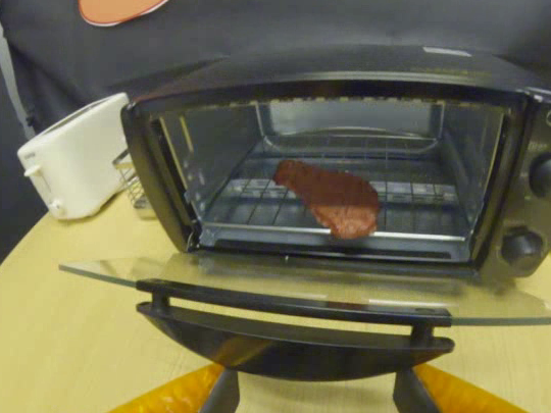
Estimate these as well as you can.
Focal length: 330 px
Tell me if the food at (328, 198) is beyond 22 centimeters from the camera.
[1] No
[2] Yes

2

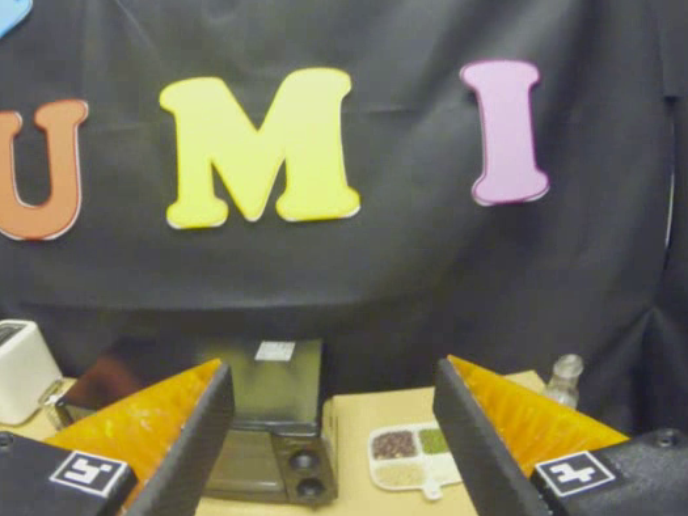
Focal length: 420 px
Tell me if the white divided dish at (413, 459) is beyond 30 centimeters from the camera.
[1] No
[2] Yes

2

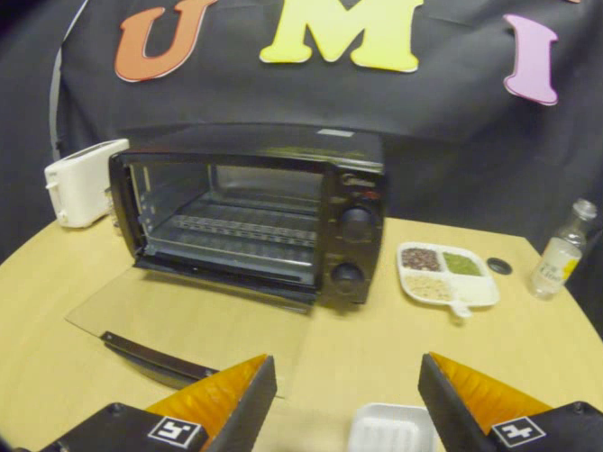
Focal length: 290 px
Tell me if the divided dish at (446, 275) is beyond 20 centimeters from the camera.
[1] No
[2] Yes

2

